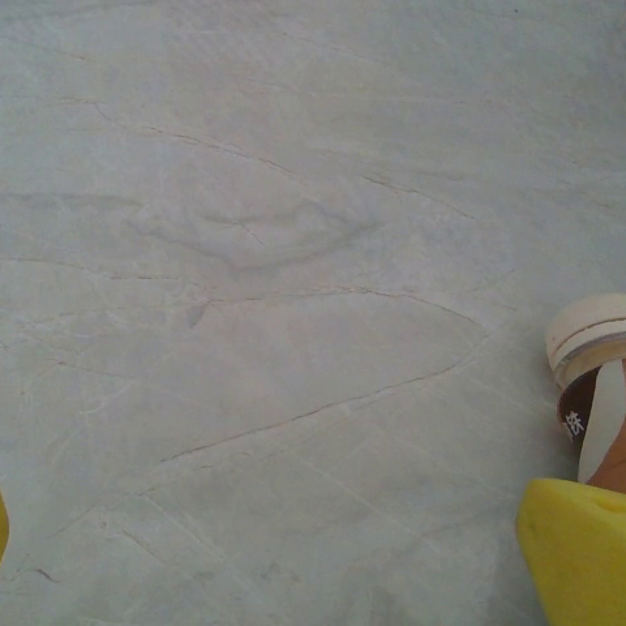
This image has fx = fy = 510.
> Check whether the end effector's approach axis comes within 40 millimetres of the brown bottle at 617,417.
no
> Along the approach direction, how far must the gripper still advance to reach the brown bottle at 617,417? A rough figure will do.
Approximately 0.04 metres.
